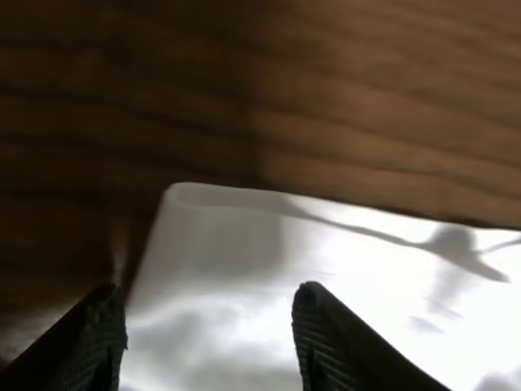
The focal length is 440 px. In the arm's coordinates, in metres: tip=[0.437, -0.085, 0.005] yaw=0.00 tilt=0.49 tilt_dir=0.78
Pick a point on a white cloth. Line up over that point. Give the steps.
White cloth: at (484, 299)
Where the gripper would land: (187, 280)
Error right in the image ≈ 0.103 m
Error up in the image ≈ -0.021 m
Image right, in the arm's axes = (cos(yaw), sin(yaw)) = (cos(0.00), sin(0.00)) = (1.000, 0.000)
Image up, in the arm's axes = (-sin(yaw), cos(yaw)) = (0.000, 1.000)
Move = error right · image right + error up · image up = 0.103 · (1.000, 0.000) + (-0.021) · (0.000, 1.000) = (0.103, -0.021) m
Target = tip + move = (0.437, -0.085) + (0.103, -0.021) = (0.540, -0.106) m
Length of the move = √(0.103² + (-0.021)²) = 0.105 m
Already lined up (within 0.02 m)? 0.105 ≥ 0.02, so no
